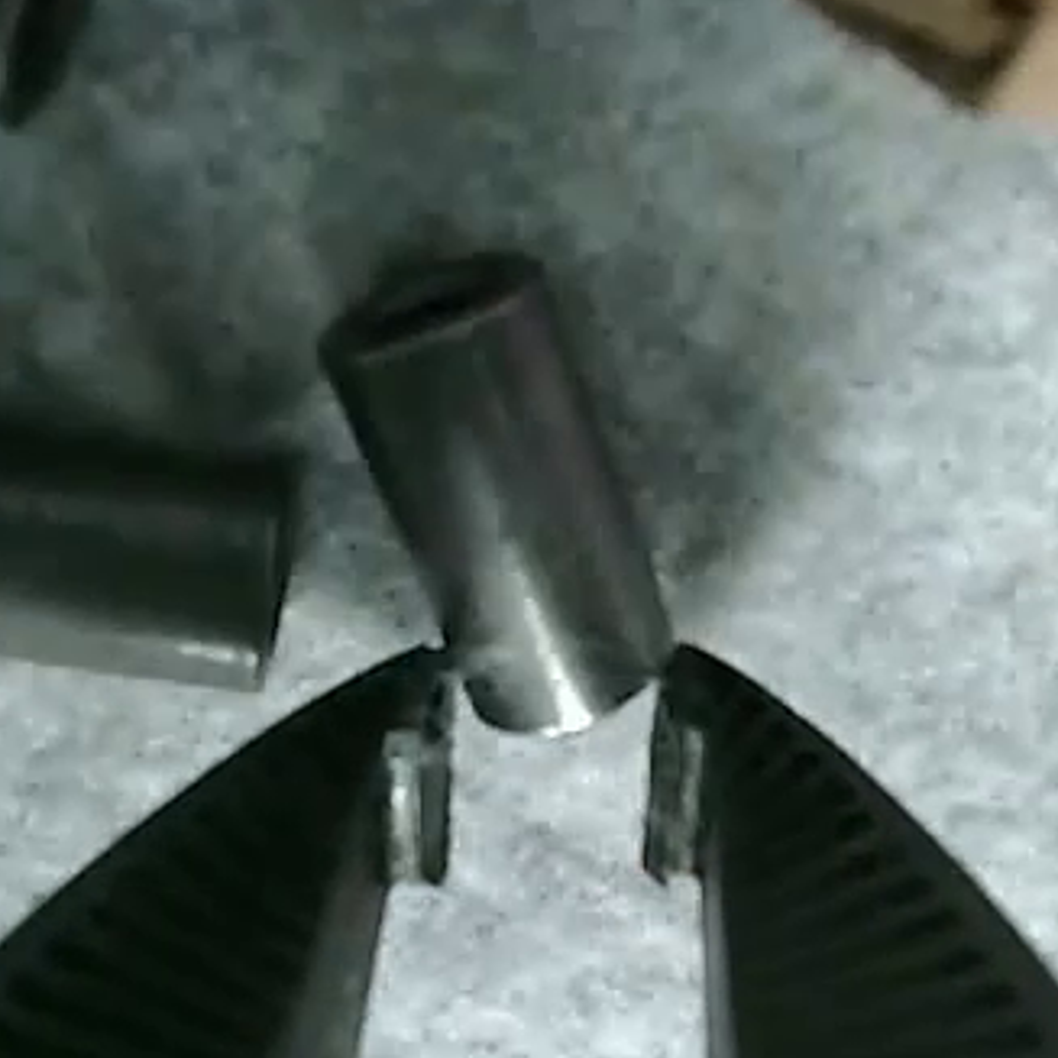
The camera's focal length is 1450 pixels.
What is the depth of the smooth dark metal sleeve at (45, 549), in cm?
11.0
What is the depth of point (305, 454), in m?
0.122
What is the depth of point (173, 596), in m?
0.110
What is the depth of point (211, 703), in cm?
13.0
